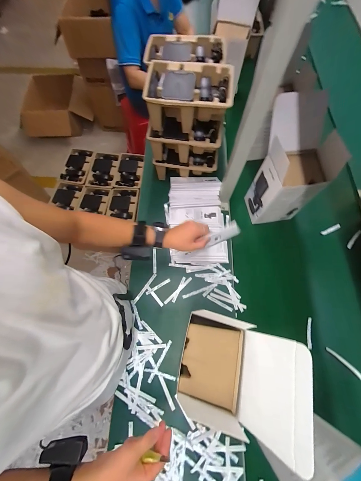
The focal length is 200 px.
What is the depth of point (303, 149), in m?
0.55
